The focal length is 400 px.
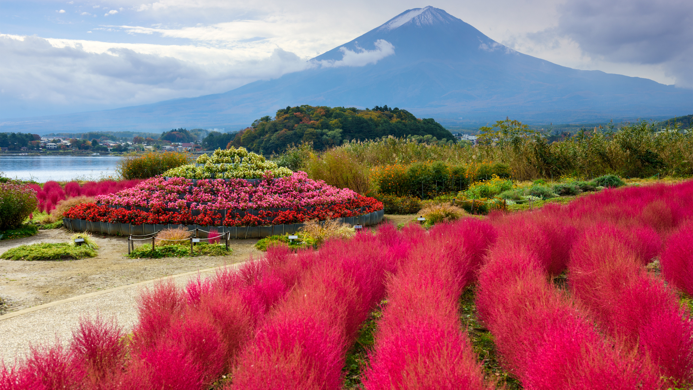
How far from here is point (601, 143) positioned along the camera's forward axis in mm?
15094

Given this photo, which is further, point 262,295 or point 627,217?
point 627,217

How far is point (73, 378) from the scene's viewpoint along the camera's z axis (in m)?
2.17

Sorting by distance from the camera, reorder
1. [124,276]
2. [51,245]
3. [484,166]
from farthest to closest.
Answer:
[484,166] > [51,245] > [124,276]

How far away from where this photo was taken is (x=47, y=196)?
1291 cm

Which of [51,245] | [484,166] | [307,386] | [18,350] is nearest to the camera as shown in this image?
[307,386]

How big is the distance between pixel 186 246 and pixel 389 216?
5.59 m

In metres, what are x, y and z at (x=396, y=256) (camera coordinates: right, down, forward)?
(0.61, 0.77, 4.89)

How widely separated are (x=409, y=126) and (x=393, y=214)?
34.2m

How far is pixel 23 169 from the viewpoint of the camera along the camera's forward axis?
1013 inches

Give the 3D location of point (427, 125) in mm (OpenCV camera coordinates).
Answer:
(9277, -7954, 45312)

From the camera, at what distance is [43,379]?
2.09m

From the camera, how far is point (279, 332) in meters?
2.30

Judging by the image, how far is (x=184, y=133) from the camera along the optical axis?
5334cm

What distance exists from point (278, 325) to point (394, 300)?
1017 millimetres

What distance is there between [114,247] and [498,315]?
7.37m

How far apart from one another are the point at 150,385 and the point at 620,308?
3.15 metres

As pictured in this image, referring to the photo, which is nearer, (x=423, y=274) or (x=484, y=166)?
(x=423, y=274)

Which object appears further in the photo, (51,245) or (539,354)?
(51,245)

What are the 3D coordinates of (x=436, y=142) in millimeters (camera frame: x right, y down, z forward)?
(7360, -4304, 32219)

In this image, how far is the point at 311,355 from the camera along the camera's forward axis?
2150 millimetres

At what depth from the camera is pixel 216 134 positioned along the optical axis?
2047 inches

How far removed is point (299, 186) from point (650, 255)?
7514 millimetres
